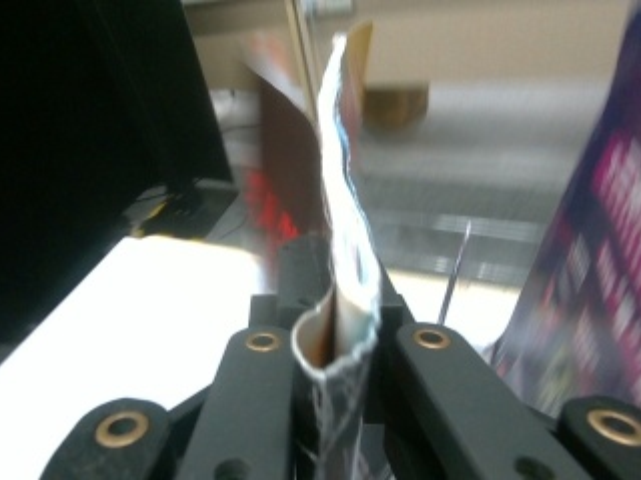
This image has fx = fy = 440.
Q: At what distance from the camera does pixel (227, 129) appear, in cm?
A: 227.1
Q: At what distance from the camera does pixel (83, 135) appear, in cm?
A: 133.6
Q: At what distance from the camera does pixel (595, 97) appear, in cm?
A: 190.2
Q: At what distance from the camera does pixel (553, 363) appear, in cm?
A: 22.2
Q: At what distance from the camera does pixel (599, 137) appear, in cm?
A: 21.5
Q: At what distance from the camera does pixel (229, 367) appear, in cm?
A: 6.4
